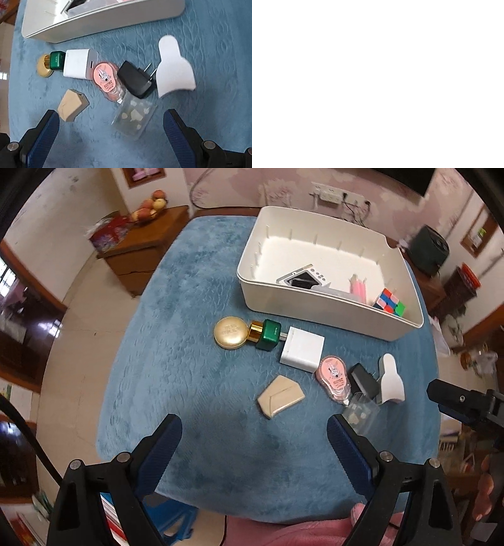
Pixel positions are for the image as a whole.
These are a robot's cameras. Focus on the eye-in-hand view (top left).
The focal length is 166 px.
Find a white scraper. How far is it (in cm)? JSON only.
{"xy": [174, 72], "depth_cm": 20.9}
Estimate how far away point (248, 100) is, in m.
0.164
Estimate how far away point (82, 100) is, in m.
0.279
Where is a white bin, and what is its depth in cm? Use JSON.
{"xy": [109, 23], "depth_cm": 25.7}
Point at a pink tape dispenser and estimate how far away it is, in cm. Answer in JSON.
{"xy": [107, 81], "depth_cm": 26.0}
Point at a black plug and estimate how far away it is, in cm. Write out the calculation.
Location: (136, 83)
Endpoints: (123, 62), (152, 91)
Size in pixels = sqrt((152 - 123)**2 + (91 - 62)**2) = 41 px
Physical size ~ 6.0 cm
Distance from the camera = focal length * physical size / size in pixels = 166 * 6.0 / 41 = 24.3 cm
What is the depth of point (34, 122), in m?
0.359
